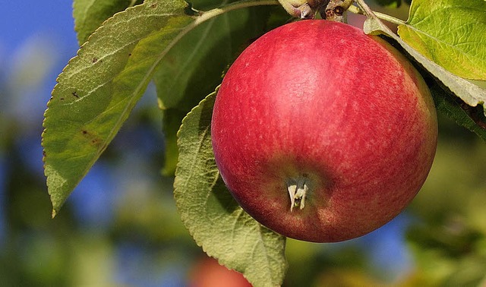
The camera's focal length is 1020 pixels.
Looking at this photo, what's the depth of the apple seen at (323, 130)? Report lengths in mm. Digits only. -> 322
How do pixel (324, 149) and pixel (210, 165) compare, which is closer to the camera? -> pixel (324, 149)
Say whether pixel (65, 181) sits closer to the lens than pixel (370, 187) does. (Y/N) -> N
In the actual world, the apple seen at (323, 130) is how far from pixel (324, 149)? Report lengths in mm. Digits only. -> 6
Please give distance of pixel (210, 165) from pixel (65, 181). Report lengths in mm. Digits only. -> 57
